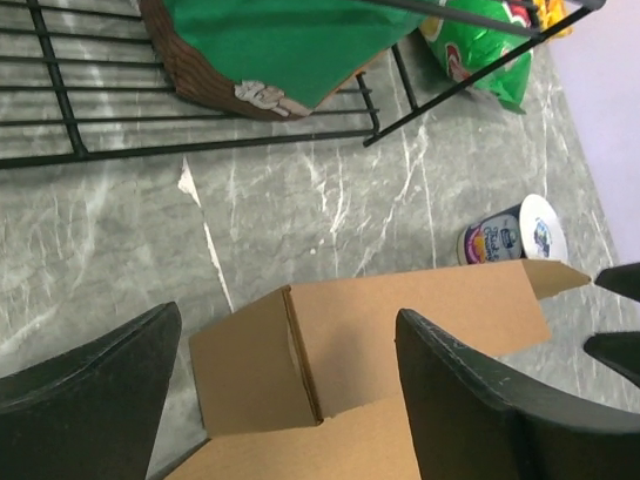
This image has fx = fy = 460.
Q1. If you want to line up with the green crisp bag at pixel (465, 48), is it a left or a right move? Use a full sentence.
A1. The side of the gripper that the green crisp bag at pixel (465, 48) is on is the right.

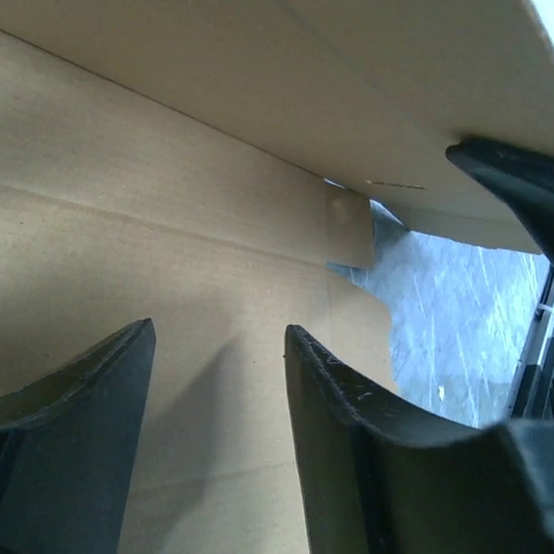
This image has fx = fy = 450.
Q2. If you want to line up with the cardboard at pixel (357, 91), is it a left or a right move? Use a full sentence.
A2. The side of the gripper that the cardboard at pixel (357, 91) is on is the right.

